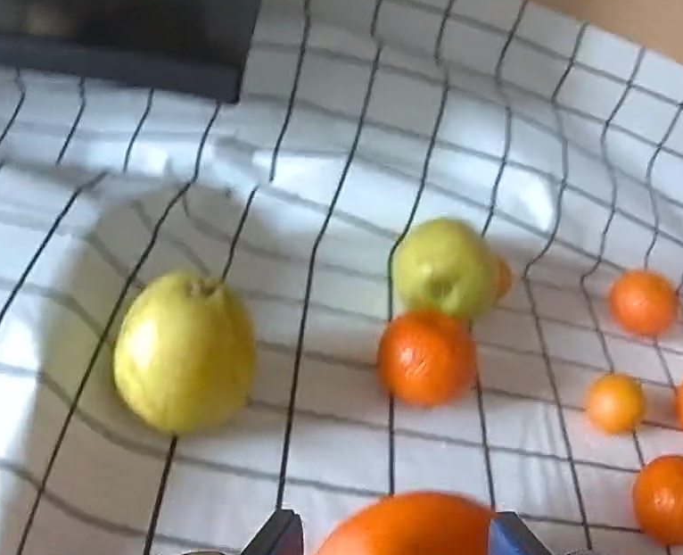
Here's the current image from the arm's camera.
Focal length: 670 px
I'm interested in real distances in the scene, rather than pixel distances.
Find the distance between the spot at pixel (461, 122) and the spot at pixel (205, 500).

roughly 28 centimeters

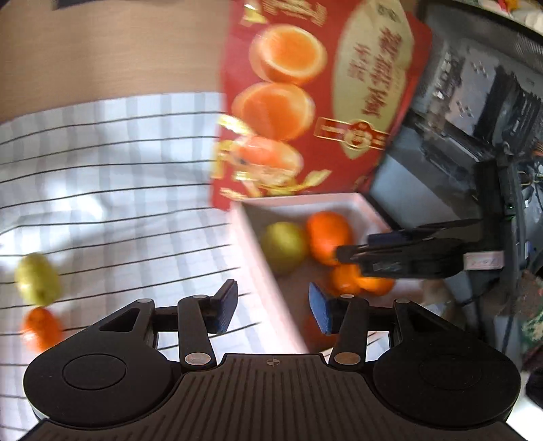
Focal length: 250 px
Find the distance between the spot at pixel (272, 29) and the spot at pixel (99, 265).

roughly 34 centimeters

